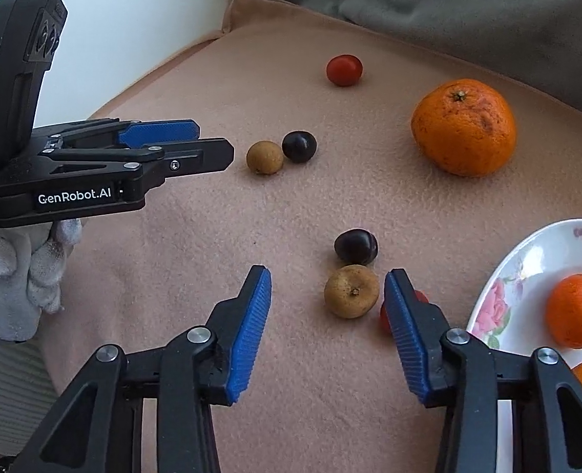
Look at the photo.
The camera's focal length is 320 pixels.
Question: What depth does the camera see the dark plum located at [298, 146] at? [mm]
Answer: 219

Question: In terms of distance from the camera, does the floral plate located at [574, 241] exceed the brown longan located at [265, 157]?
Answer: no

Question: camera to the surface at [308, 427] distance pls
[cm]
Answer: 13.6

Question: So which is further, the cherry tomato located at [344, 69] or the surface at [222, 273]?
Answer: cherry tomato located at [344, 69]

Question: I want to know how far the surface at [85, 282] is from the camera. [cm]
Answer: 20.3

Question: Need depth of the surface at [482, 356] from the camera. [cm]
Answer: 6.5

